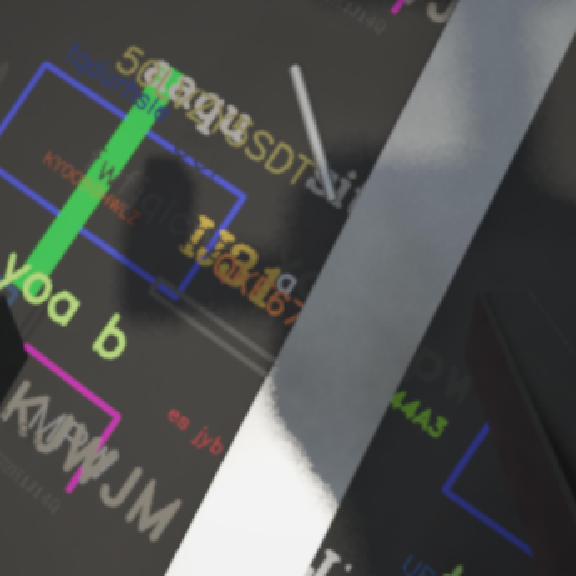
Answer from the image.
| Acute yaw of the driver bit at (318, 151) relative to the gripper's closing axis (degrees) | 75 |
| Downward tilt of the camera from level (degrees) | 82 |
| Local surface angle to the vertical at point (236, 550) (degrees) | 90 |
